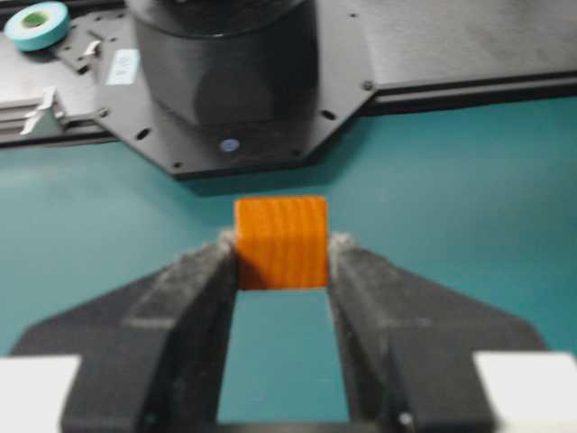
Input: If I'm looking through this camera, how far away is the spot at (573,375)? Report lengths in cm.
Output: ~7.6 cm
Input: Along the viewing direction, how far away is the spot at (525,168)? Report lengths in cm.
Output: ~38.4 cm
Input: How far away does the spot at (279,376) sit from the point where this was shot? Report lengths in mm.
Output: ~318 mm
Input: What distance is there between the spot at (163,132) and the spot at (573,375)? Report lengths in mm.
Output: ~350 mm
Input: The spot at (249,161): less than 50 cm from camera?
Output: yes
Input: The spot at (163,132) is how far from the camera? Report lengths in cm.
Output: ~39.5 cm
